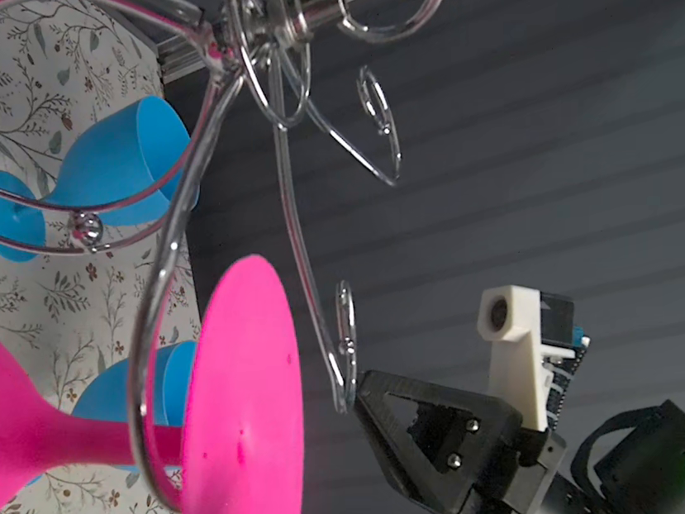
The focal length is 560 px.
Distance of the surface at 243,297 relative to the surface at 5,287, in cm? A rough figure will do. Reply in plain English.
About 41 cm apart.
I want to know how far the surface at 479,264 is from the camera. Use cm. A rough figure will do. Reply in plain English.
I'd say 73 cm.
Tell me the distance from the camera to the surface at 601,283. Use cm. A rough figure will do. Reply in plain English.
It's about 69 cm away.
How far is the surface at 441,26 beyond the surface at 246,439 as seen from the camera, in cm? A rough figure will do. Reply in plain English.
by 66 cm
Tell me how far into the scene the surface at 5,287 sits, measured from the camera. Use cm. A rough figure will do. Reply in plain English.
Looks like 43 cm.
